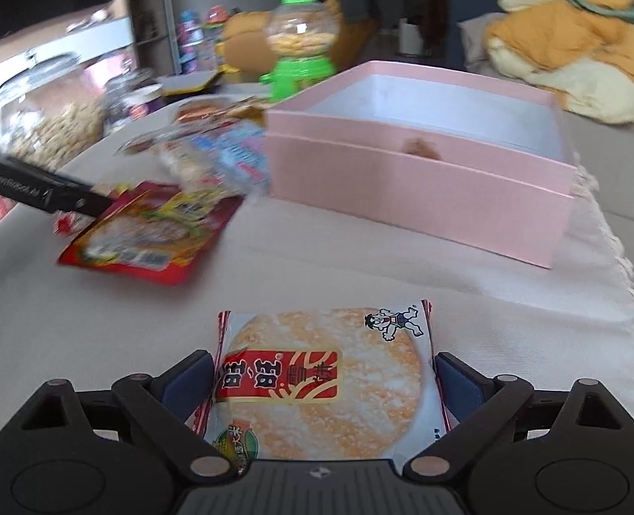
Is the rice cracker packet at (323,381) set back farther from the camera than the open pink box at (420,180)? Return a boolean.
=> False
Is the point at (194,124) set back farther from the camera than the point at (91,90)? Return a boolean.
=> False
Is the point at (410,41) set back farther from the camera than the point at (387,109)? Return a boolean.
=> True
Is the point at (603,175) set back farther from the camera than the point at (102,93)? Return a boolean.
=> False
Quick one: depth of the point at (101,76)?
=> 72.5 inches
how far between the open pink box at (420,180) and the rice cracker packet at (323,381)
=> 5.4 inches
